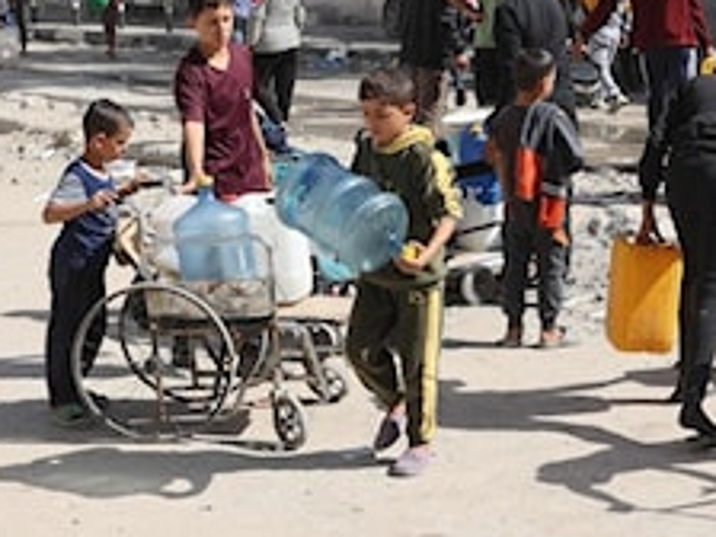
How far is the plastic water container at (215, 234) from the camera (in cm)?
662.1
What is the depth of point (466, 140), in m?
8.922
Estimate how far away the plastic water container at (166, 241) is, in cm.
673.8
